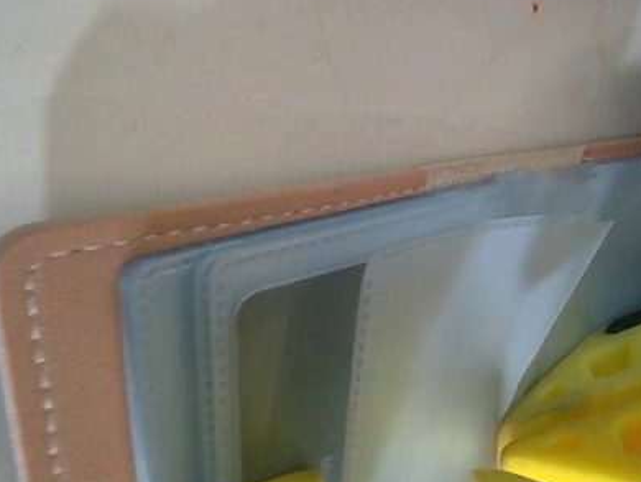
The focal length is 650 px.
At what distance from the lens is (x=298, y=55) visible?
0.085m

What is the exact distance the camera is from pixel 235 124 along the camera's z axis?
0.083m

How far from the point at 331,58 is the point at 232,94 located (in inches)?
0.59

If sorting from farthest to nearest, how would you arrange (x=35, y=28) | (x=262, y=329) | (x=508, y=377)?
(x=508, y=377) > (x=262, y=329) > (x=35, y=28)

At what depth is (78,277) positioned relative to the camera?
0.248 feet

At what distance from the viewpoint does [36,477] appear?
0.079 meters

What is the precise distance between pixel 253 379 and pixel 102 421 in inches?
0.77

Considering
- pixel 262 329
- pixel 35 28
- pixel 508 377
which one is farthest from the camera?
pixel 508 377

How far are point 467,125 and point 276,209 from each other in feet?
0.121

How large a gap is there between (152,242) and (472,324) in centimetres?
6.0

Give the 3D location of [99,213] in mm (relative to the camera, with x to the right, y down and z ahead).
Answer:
(-25, -3, 77)

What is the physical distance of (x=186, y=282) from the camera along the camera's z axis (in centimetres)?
8.0

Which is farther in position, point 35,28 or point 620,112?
point 620,112

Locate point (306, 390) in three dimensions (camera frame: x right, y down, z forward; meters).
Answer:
(-0.002, 0.022, 0.096)

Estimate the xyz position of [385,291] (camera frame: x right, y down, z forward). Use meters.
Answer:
(0.010, 0.008, 0.100)

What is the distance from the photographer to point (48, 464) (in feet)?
0.260

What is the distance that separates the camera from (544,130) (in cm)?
11.6

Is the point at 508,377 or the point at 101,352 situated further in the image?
the point at 508,377

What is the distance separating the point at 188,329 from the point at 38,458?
2.2 cm

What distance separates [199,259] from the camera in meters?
0.081

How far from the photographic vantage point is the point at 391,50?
9.2 centimetres

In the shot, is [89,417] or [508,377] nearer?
[89,417]
